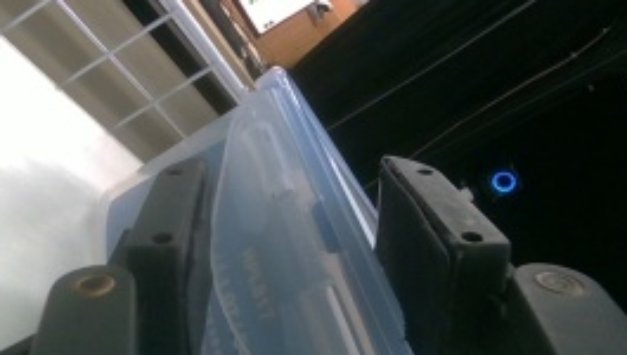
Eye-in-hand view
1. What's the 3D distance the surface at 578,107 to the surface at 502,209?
It comes to 33.2 cm.
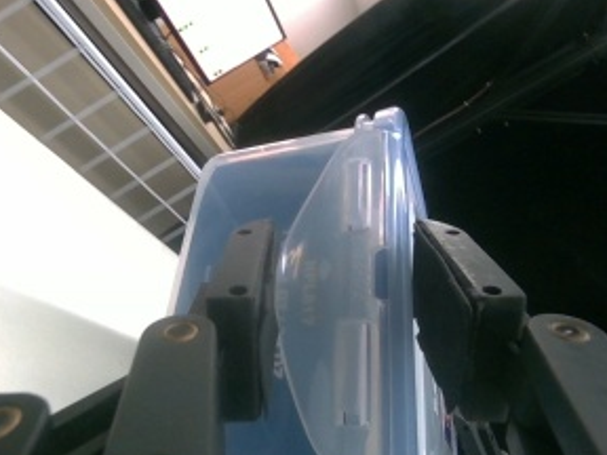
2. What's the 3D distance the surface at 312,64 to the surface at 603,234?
It comes to 131.3 cm.
